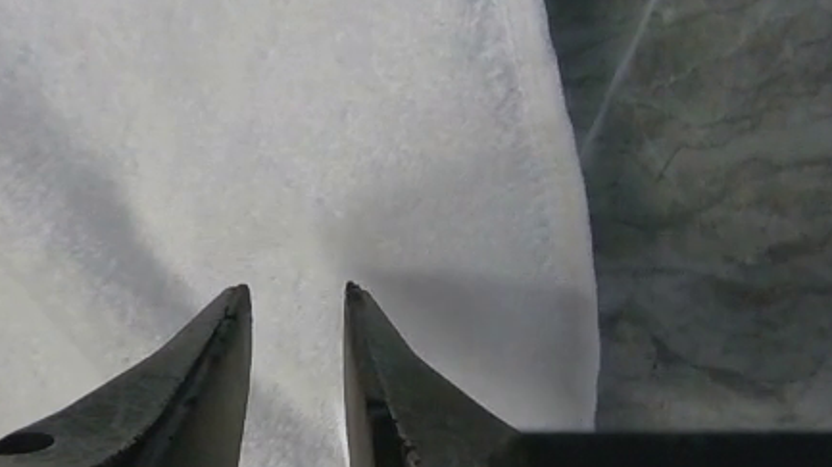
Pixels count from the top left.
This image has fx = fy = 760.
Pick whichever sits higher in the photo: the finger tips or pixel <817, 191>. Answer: Pixel <817, 191>.
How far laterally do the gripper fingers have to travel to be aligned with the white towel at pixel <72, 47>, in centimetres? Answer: Left by 6.0 cm.
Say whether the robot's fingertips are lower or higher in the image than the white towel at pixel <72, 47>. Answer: Lower.
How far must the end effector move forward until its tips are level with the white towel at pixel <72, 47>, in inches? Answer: Approximately 3.1 in.
